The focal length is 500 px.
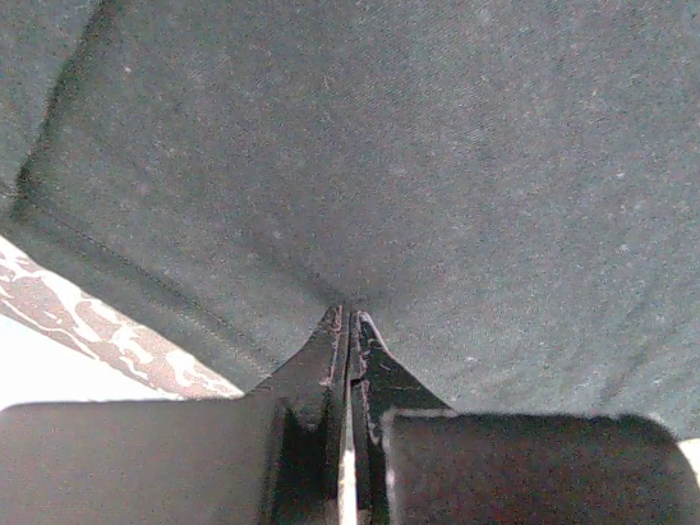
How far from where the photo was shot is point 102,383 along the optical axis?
0.201 meters

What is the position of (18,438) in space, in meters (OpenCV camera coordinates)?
(-0.022, 0.012, 0.033)

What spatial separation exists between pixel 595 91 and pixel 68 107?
123mm

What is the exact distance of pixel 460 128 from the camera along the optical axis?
11.5cm

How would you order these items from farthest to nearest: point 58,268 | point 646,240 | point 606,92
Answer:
point 58,268 > point 646,240 > point 606,92

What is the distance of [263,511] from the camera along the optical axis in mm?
34

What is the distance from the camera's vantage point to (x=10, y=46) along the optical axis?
11.0cm

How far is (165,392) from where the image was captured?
20.1cm

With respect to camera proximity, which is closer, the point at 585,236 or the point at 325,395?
the point at 325,395

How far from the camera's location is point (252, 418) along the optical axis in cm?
3.5

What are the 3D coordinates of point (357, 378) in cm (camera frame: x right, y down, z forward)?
(0.1, 2.2, 9.5)

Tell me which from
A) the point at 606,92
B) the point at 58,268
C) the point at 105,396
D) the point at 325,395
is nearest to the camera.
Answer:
the point at 325,395

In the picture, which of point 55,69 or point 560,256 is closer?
point 55,69

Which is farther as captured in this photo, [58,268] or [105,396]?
[105,396]

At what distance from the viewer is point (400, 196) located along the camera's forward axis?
0.129 m

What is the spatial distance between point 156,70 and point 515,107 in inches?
3.21

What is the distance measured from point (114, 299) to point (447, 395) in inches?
4.78

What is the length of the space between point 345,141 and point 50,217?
8.9 centimetres

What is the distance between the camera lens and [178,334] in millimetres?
172

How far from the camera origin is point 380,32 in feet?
0.337

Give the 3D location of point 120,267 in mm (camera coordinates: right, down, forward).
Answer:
(-71, 2, 154)

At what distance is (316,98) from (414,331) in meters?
0.082

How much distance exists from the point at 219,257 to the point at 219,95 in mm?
51
